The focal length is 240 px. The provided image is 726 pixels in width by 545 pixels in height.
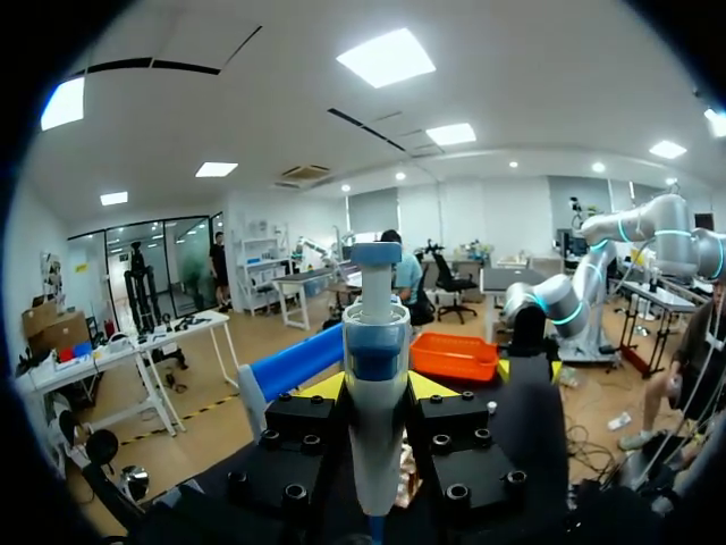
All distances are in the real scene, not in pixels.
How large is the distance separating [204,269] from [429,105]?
5.803 metres

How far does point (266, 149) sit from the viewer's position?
105.81 inches

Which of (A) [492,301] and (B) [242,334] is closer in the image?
(A) [492,301]

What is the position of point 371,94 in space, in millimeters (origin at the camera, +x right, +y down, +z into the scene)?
(-28, -1811, 1787)

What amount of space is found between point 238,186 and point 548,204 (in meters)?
6.557

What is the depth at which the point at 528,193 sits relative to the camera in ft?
13.856

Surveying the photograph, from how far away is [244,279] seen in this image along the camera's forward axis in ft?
14.220

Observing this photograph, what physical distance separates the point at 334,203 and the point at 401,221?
1.949 m

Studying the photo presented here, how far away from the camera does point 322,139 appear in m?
2.722

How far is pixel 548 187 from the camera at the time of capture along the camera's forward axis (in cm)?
395.2

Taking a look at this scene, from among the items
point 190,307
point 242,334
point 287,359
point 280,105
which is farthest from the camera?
point 190,307

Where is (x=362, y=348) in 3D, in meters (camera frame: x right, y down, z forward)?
(-0.004, 0.023, 0.086)

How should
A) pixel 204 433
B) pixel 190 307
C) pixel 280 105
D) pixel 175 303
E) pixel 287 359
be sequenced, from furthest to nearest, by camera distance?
pixel 190 307 → pixel 175 303 → pixel 280 105 → pixel 204 433 → pixel 287 359

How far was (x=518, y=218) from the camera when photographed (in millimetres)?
4435

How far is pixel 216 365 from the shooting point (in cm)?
225.8

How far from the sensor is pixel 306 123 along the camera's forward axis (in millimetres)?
2214

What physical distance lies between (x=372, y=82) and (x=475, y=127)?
5.523 feet

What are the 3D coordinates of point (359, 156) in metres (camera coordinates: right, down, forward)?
(-0.253, -2.104, 3.571)

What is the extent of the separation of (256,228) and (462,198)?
448.1 centimetres

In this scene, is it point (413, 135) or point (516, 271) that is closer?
point (516, 271)

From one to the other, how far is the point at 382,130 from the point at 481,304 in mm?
3149

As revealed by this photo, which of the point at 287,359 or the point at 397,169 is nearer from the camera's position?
the point at 287,359

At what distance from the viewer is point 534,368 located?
65.1 cm
